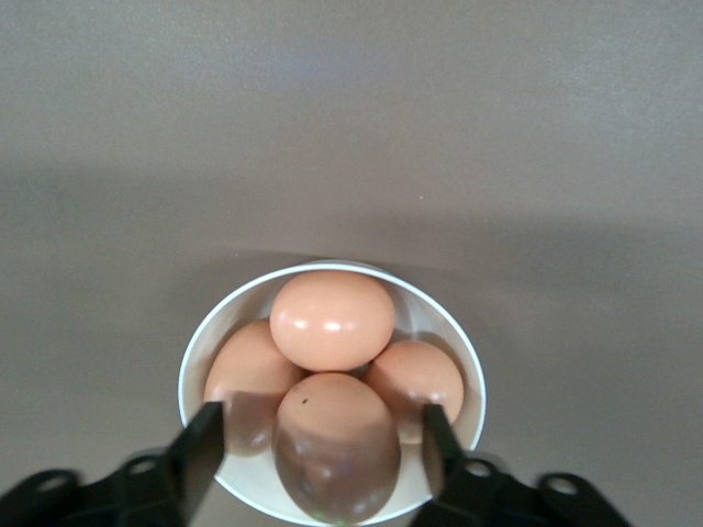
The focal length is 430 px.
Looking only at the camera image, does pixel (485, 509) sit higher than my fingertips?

No

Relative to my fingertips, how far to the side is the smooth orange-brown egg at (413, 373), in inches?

Right by 1.3 in

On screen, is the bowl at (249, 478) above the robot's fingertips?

No

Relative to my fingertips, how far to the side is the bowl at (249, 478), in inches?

Left by 1.3 in

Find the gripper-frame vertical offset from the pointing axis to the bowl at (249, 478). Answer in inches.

Down by 1.3 in

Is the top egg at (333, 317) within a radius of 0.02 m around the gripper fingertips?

No

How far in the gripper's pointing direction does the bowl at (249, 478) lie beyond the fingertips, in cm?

1.3 cm

